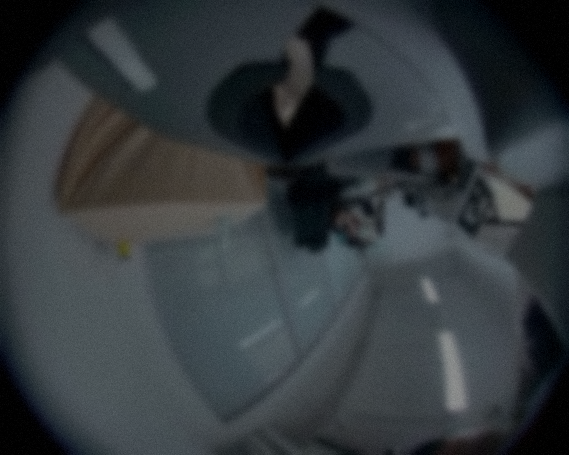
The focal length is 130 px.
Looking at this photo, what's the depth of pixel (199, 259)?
89 cm.

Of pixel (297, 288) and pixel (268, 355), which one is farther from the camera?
Pixel (297, 288).

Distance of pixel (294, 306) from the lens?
144 cm.

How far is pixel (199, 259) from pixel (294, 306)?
114 cm.

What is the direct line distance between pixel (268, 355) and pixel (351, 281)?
254 cm.

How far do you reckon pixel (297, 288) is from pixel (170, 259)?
133 cm.

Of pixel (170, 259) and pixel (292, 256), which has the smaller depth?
Pixel (170, 259).

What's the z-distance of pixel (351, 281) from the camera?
288 cm.

